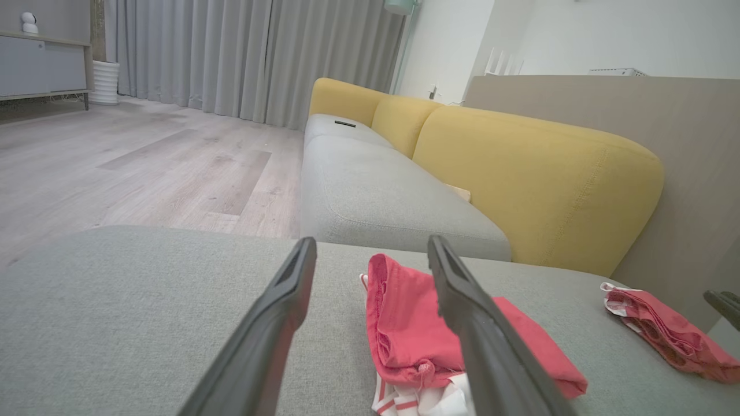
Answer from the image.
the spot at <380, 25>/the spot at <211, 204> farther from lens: spot at <380, 25>
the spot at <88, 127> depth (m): 1.78
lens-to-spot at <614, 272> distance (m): 0.84
